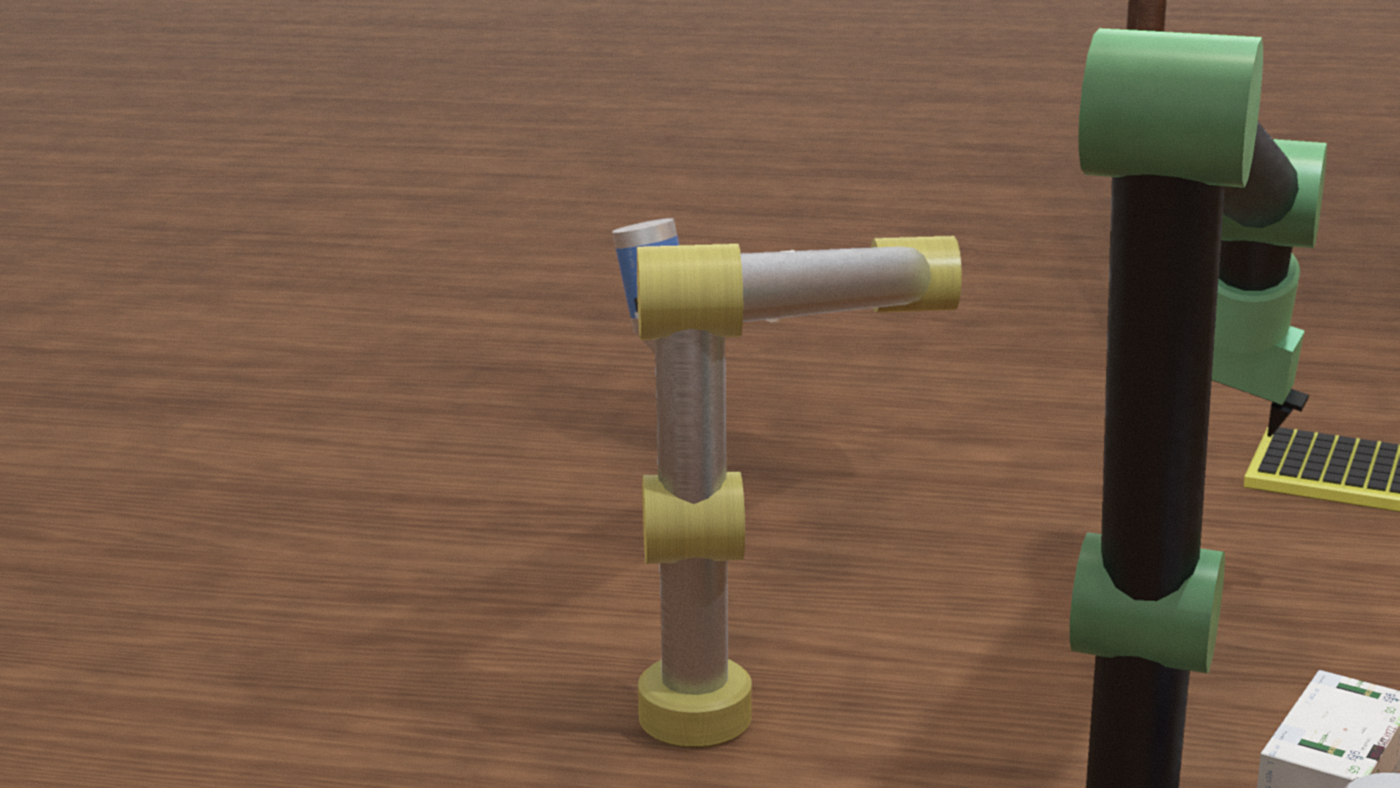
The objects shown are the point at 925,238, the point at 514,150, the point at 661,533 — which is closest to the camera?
the point at 661,533

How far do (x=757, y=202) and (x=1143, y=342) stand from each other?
5.565ft

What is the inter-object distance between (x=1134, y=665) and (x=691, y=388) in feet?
1.12

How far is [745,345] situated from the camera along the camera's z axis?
2115 millimetres

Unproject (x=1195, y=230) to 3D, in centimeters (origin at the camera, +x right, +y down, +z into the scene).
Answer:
(24.6, -8.1, 95.1)

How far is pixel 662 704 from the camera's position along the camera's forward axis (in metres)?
1.33

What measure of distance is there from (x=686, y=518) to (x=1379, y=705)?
46.6 cm

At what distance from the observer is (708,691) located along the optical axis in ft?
4.39

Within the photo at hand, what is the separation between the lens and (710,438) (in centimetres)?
127.7

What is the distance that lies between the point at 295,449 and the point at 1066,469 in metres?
0.74

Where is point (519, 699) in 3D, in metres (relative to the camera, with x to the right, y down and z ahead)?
(-0.132, 0.224, 1.403)

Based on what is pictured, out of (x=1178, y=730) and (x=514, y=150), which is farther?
(x=514, y=150)

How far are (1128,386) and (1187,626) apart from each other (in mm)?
158

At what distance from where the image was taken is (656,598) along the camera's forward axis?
1551 millimetres

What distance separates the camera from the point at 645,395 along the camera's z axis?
6.480 ft

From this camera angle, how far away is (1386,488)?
1705 millimetres

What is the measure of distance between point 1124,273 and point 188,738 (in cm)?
75.7

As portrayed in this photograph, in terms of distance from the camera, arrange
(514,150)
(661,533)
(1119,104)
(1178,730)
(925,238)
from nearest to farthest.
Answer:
(1119,104), (1178,730), (661,533), (925,238), (514,150)

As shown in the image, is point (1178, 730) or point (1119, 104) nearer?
point (1119, 104)

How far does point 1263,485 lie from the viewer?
173.4 centimetres

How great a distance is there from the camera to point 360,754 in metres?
1.33

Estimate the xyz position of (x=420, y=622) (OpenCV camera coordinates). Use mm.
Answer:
(-221, 181, 1517)
